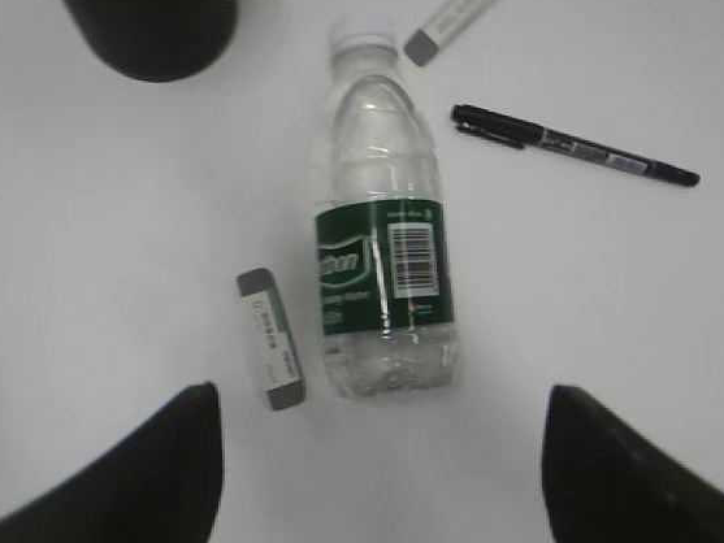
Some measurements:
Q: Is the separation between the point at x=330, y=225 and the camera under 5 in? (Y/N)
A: N
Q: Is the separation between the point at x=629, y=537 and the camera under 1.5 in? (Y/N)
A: N
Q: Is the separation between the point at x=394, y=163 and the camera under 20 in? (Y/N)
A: Y
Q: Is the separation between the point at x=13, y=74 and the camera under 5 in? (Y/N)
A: N
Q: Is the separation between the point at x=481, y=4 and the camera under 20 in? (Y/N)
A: Y
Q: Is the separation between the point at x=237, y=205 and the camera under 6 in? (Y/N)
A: N
